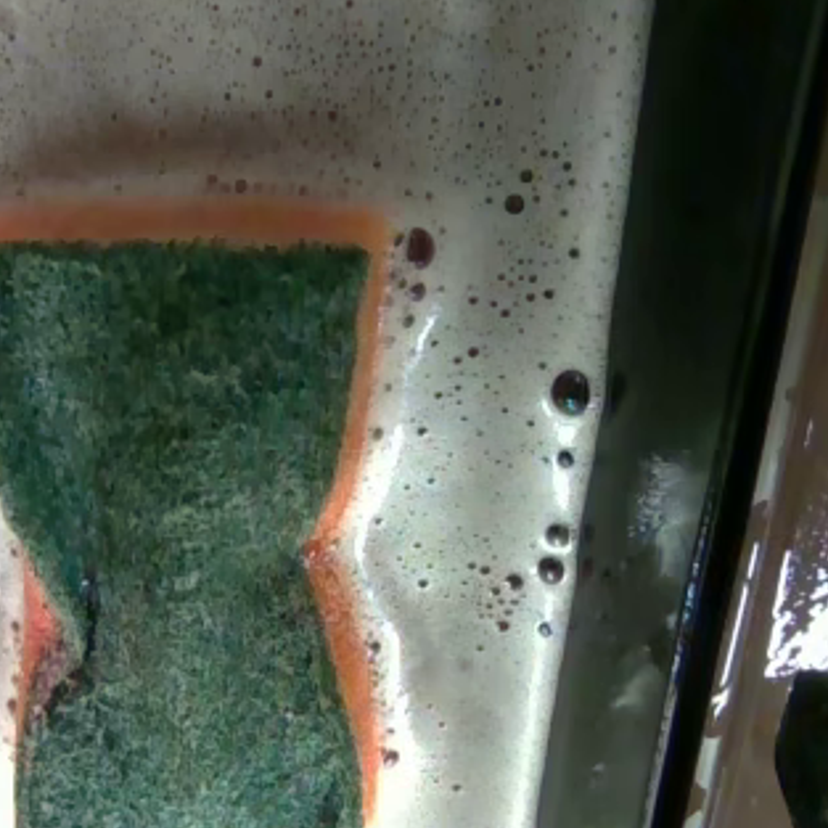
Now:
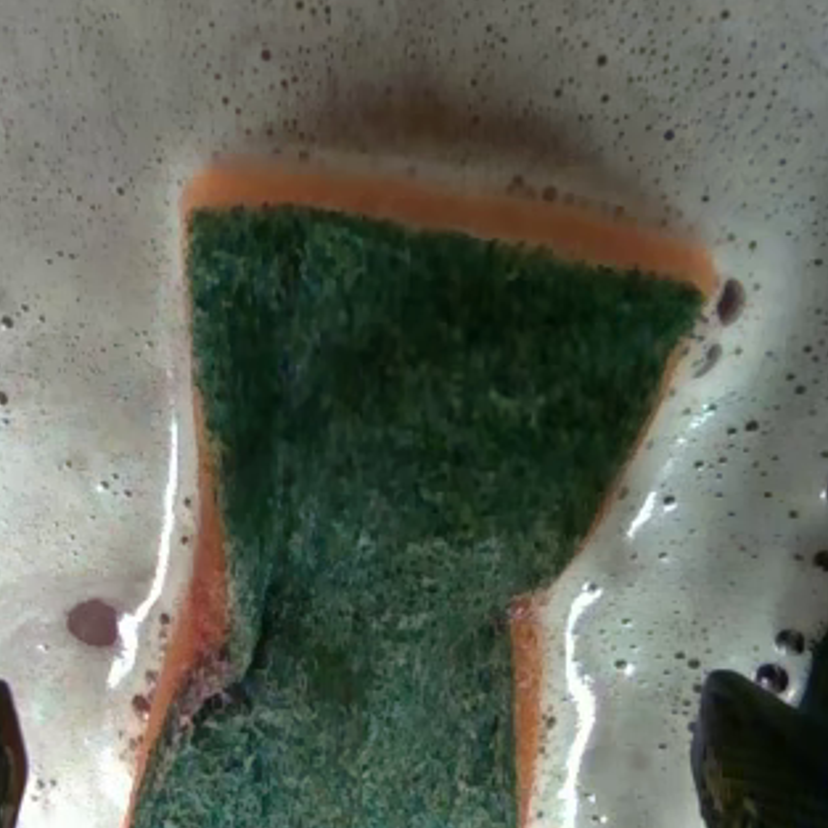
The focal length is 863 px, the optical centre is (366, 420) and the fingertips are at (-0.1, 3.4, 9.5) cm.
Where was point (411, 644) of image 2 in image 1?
[192, 601]
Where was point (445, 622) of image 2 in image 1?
[223, 577]
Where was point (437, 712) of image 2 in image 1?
[246, 657]
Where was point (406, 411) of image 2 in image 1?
[133, 401]
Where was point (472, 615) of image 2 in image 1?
[254, 566]
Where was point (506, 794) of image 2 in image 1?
[333, 716]
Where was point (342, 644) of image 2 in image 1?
[144, 614]
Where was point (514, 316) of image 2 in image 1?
[193, 303]
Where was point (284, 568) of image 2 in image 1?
[92, 558]
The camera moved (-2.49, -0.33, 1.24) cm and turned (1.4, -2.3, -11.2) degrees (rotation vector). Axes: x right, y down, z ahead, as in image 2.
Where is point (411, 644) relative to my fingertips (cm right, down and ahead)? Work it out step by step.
In image 1: (192, 601)
Lens distortion: small
Corrected for the turn = (192, 601) rotated by (-1.4, 2.3, 11.2) degrees = (193, 588)
Shift in x = 193 − 411 = -218 px
Pixels from centre = 193 − 366 = -173 px
Depth = (focal length × move right − pixels from centre × move ahead) / shift = (863 × (-2.49) − (-173) × 1.24) / (-218) = (-2148.87 − (-214.52)) / (-218) = -1934.35 / (-218) = 8.9 cm
Right of the camera = (x − centre x) × depth / focal length = (411 − 366) × 8.9 / 863 = 0.5 cm
Down from the camera = (y − centre y) × depth / focal length = (644 − 420) × 8.9 / 863 = 2.3 cm
From the fingertips = (right, down, depth) − fingertips = (0.5, 2.3, 8.9) − (-0.1, 3.4, 9.5) = (0.6, -1.1, -0.6) cm
Between the fingers? maybe
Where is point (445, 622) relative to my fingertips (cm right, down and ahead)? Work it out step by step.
In image 1: (223, 577)
Lens distortion: small
Corrected for the turn = (223, 577) rotated by (-1.4, 2.3, 11.2) degrees = (228, 570)
Shift in x = 228 − 445 = -217 px
Pixels from centre = 228 − 366 = -138 px
Depth = (focal length × move right − pixels from centre × move ahead) / shift = (863 × (-2.49) − (-138) × 1.24) / (-217) = (-2148.87 − (-171.12)) / (-217) = -1977.75 / (-217) = 9.1 cm
Right of the camera = (x − centre x) × depth / focal length = (445 − 366) × 9.1 / 863 = 0.8 cm
Down from the camera = (y − centre y) × depth / focal length = (622 − 420) × 9.1 / 863 = 2.1 cm
From the fingertips = (right, down, depth) − fingertips = (0.8, 2.1, 9.1) − (-0.1, 3.4, 9.5) = (0.9, -1.3, -0.4) cm
Between the fingers? maybe
